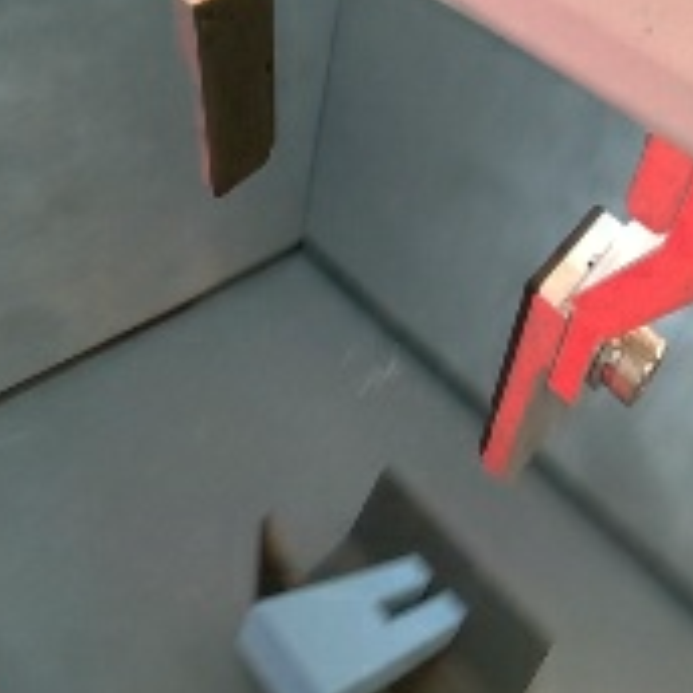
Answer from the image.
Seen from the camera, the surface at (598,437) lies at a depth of 0.44 m.
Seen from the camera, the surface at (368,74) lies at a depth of 0.59 m.
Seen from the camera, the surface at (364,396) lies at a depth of 0.47 m.
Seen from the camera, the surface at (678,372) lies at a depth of 0.43 m.
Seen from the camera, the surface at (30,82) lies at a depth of 0.44 m.
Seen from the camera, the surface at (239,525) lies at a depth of 0.38 m.
